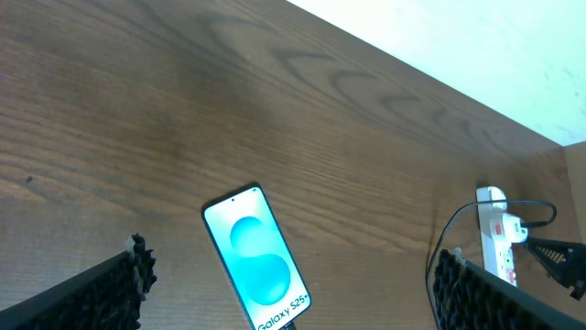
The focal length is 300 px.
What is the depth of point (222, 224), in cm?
32.2
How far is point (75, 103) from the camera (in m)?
0.29
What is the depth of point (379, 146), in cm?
47.8
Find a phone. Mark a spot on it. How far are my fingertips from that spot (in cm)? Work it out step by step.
Where the fingertips would meet: pixel (292, 270), depth ≈ 9.5 cm
Phone: pixel (236, 214), depth ≈ 33.1 cm
Ahead = object depth − fingertip depth = 33.1 − 9.5 = 23.6 cm
Right of the fingertips ≈ -6.5 cm
Down from the fingertips ≈ 2.1 cm
Straight-line distance = √(ahead² + right² + down²) = √(23.6² + (-6.5)² + 2.1²) = 24.6 cm
